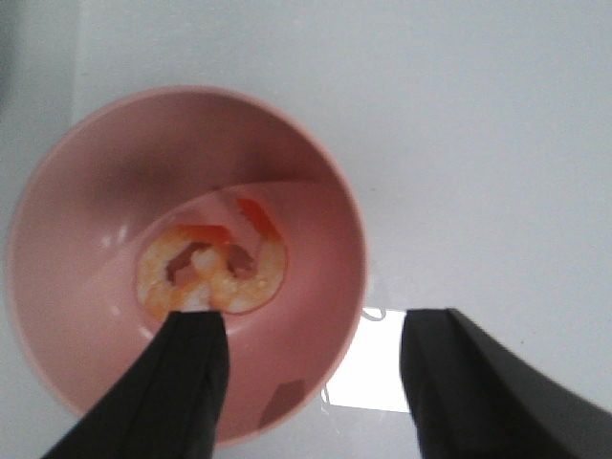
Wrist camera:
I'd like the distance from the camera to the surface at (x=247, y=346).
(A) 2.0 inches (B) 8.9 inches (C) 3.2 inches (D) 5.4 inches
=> (B)
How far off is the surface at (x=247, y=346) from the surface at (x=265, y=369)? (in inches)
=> 0.8 inches.
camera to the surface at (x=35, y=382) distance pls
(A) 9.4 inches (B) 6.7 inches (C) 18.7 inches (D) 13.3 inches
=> (A)
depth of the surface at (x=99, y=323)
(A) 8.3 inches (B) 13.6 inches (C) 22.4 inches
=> (A)
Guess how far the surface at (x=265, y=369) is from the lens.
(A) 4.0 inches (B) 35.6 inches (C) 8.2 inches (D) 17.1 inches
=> (C)
